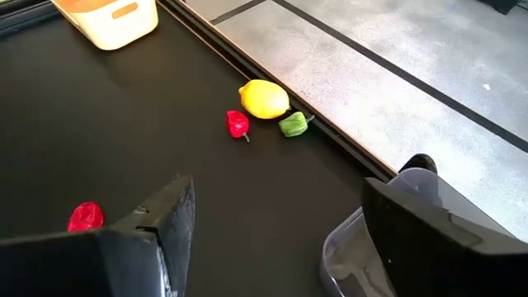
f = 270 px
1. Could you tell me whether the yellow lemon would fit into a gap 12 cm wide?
Yes.
